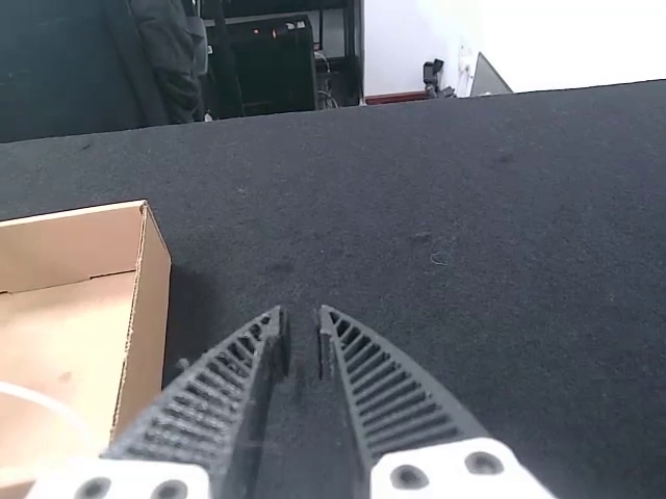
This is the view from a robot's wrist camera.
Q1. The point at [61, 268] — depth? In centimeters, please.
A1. 27.9 centimeters.

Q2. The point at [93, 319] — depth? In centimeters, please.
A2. 26.5 centimeters.

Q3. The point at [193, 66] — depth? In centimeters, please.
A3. 70.1 centimeters.

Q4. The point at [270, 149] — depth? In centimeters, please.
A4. 36.9 centimeters.

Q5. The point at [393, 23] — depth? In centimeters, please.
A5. 130.8 centimeters.

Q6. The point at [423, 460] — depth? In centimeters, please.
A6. 7.9 centimeters.

